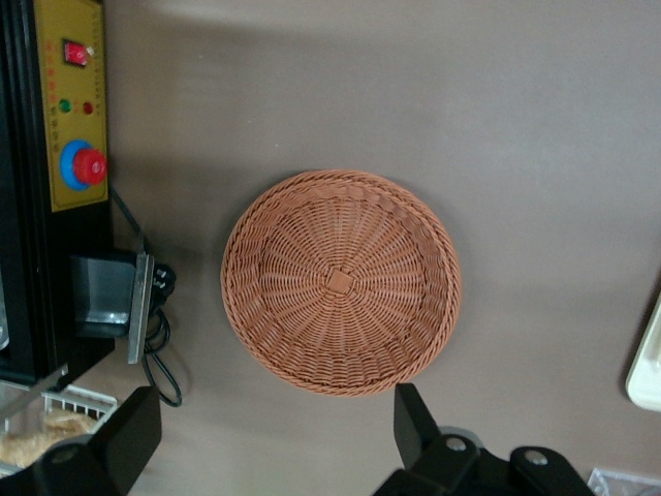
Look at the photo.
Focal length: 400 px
Depth to point column 497, row 346, please.
approximately 0.54 m
Point column 367, row 427 and point column 527, row 249: which of them is farther from the lens?
point column 367, row 427
Can you tell me which is farther away, point column 375, row 220 or point column 241, row 370?
point column 241, row 370
Checking: how far is point column 167, row 49 from my camera right now?
approximately 0.49 m
